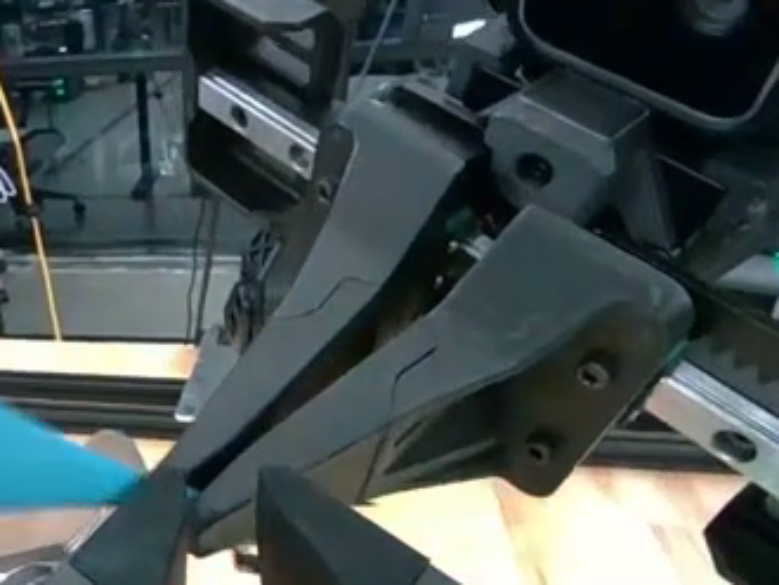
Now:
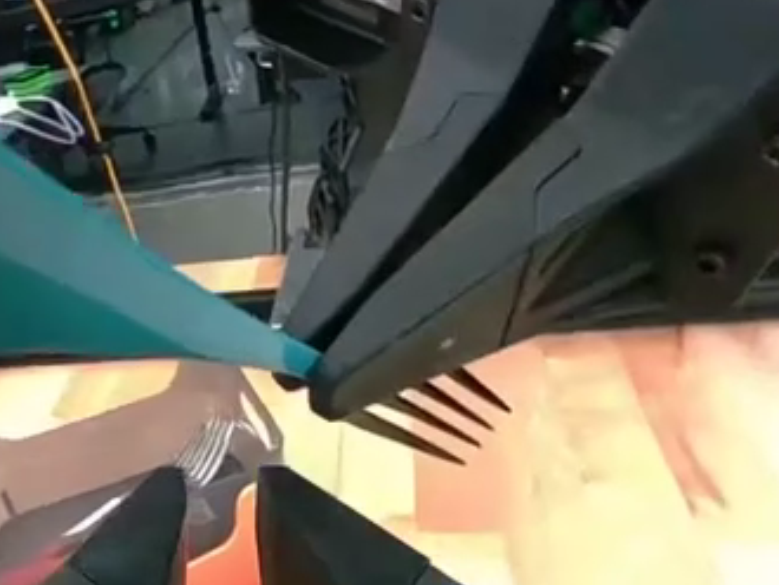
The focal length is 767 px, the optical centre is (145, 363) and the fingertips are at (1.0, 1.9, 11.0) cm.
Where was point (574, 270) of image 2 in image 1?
[426, 444]
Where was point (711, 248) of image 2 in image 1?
[539, 439]
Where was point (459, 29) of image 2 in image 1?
[351, 220]
